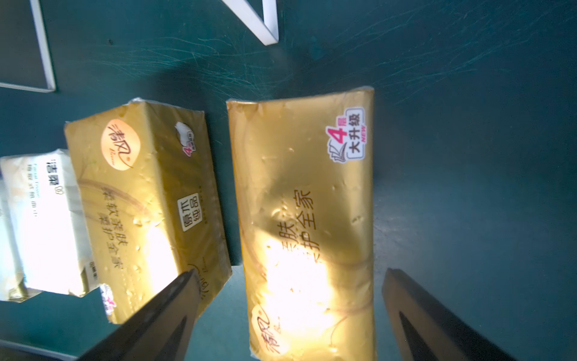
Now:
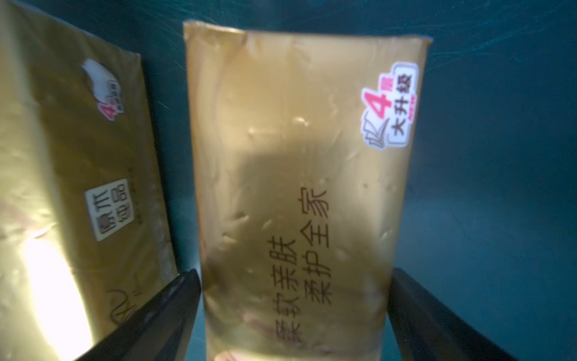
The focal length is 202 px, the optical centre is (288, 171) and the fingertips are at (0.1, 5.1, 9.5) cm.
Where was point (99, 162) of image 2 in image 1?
[183, 182]
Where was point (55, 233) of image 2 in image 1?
[163, 224]
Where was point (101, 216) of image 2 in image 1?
[184, 215]
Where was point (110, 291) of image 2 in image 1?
[189, 264]
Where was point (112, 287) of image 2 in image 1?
[190, 262]
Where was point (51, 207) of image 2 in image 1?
[162, 209]
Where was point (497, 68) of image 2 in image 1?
[484, 80]
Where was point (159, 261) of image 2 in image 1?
[218, 252]
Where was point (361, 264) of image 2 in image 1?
[340, 241]
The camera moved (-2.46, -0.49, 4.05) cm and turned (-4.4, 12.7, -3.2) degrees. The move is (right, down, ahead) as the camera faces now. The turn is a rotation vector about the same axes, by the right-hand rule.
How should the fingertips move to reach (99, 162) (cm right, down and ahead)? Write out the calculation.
In image 1: (183, 182)
Lens distortion: small, but non-square pixels can throw off triangulation
Depth ≈ 10.0 cm
Right of the camera = (x − centre x) × depth / focal length = (99 − 288) × 10.0 / 202 = -9.4 cm
Down from the camera = (y − centre y) × depth / focal length = (162 − 171) × 10.0 / 202 = -0.4 cm
From the fingertips = (right, down, depth) − fingertips = (-9.4, -0.4, 10.0) − (0.1, 5.1, 9.5) = (-9.5, -5.5, 0.5) cm
Between the fingers? no
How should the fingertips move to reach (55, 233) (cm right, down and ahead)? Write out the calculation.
In image 1: (163, 224)
Lens distortion: small
Corrected for the turn = (163, 224) rotated by (4.4, -12.7, 3.2) degrees = (90, 206)
Parallax in x = 90 − 55 = 35 px
Pixels from centre = 90 − 288 = -198 px
Depth = (focal length × move right − pixels from centre × move ahead) / parallax = (202 × (-2.46) − (-198) × 4.05) / 35 = (-496.92 − (-801.9)) / 35 = 304.98 / 35 = 8.7 cm
Right of the camera ≈ -10.1 cm
Down from the camera ≈ 2.5 cm
From the fingertips = (right, down, depth) − fingertips = (-10.1, 2.5, 8.7) − (0.1, 5.1, 9.5) = (-10.2, -2.6, -0.8) cm
Between the fingers? no
